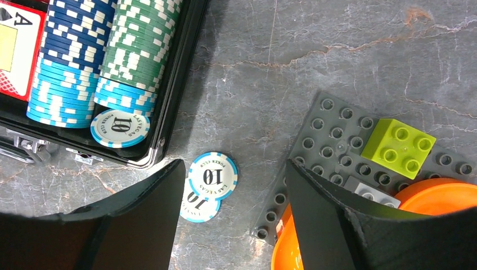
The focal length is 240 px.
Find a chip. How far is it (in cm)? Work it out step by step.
Pixel: (212, 171)
Endpoints: (213, 152), (213, 199)
Apparent span = 199 - 152 = 47 px
Physical span: about 3.9 cm
Distance = focal length * physical span / apparent span = 240 * 3.9 / 47 = 19.9 cm
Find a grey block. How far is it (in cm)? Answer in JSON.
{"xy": [378, 195], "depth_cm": 16.6}
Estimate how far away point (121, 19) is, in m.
0.149
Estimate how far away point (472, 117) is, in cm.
18.5
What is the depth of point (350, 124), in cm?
18.2
